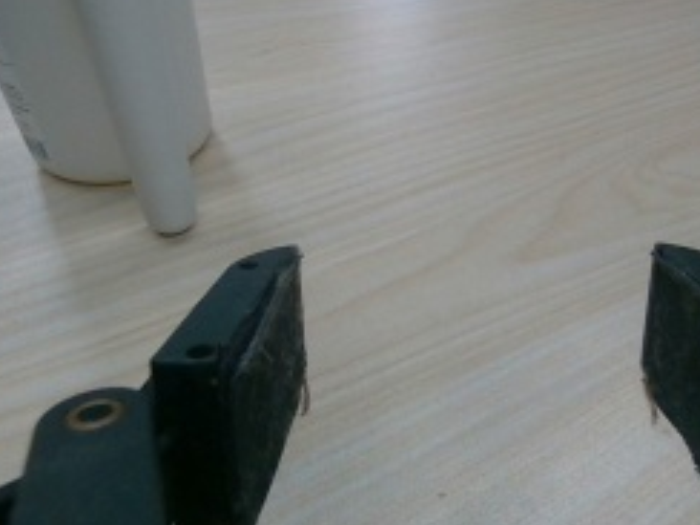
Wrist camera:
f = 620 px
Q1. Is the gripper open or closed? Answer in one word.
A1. Open

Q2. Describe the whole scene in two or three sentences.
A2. Two black gripper fingers reach in from the bottom and right edges over a pale wood-grain surface. At the upper left stands part of a white, rounded object with a tapered, handle-like piece in front of it and some small dark print on its side. The rest of the surface is mostly bare.

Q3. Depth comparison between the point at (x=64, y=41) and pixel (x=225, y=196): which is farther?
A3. pixel (x=225, y=196)

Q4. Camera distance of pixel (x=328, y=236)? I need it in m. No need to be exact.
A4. About 0.22 m.

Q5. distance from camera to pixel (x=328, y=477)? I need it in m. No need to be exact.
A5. Roughly 0.15 m.

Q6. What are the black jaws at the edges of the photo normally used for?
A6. Grasping and holding objects

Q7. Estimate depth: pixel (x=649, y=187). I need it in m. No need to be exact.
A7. Depth: 0.23 m.

